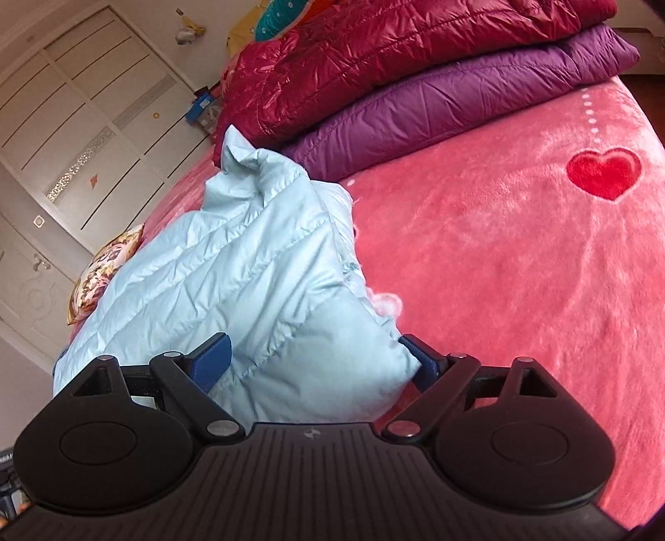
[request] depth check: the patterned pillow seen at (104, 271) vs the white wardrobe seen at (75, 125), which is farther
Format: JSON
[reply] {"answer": "white wardrobe"}
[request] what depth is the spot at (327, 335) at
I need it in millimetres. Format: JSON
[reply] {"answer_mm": 121}
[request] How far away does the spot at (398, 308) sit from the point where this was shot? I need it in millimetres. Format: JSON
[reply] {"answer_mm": 180}
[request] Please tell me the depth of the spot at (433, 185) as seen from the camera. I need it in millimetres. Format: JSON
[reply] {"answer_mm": 229}
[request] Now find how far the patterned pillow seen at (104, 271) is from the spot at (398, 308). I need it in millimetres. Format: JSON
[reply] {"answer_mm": 944}
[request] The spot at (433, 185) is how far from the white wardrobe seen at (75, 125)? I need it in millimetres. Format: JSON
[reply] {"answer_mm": 2664}
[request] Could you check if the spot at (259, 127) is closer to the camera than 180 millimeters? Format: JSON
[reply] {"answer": false}
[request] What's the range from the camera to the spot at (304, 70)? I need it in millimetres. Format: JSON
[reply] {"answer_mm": 260}
